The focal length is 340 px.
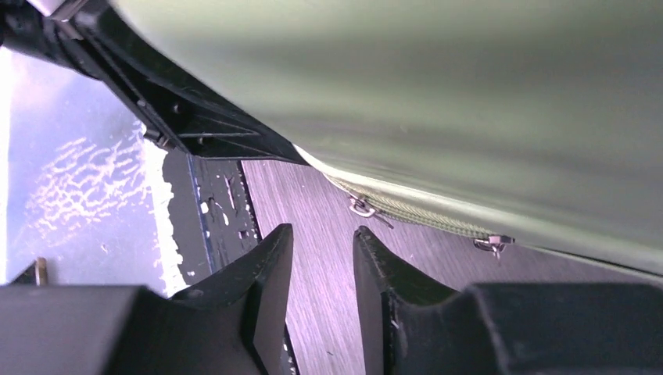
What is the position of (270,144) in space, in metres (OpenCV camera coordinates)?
(-0.032, -0.026, 0.188)

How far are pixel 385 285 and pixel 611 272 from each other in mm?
200

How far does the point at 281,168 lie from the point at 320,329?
0.15 metres

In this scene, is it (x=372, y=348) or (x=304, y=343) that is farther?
(x=304, y=343)

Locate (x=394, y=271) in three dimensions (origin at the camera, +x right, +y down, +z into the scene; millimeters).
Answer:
(18, 22, 92)

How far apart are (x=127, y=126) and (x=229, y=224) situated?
0.770ft

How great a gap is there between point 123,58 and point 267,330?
0.384 feet

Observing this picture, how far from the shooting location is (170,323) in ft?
0.14

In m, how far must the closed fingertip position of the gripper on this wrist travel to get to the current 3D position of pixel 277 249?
0.04

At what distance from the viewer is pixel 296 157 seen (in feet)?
0.62

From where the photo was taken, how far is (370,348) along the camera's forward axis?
98mm

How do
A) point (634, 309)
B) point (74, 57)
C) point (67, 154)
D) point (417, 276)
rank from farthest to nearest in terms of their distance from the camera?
point (67, 154)
point (74, 57)
point (417, 276)
point (634, 309)

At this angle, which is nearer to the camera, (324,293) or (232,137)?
(232,137)

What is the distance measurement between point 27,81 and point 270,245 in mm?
777

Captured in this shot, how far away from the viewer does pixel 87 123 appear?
50.0 cm

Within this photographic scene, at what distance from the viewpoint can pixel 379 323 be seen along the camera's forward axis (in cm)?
7.9

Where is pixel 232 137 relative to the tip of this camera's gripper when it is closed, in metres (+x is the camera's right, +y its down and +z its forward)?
(-0.052, -0.050, 0.046)

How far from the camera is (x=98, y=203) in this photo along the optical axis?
1.468ft

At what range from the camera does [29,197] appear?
536 millimetres

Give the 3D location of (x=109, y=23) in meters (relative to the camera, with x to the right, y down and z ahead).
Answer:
(-0.079, -0.061, 0.121)

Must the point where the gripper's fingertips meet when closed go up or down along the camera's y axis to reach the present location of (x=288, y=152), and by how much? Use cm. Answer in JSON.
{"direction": "up", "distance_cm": 4.0}

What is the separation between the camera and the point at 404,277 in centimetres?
8.7

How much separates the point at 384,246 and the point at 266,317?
46mm

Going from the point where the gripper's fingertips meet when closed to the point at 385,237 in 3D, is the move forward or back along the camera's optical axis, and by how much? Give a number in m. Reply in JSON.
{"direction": "forward", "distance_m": 0.121}

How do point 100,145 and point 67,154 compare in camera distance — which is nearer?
point 100,145

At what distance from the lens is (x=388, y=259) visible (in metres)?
0.10

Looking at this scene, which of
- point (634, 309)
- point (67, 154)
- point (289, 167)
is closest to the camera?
point (634, 309)
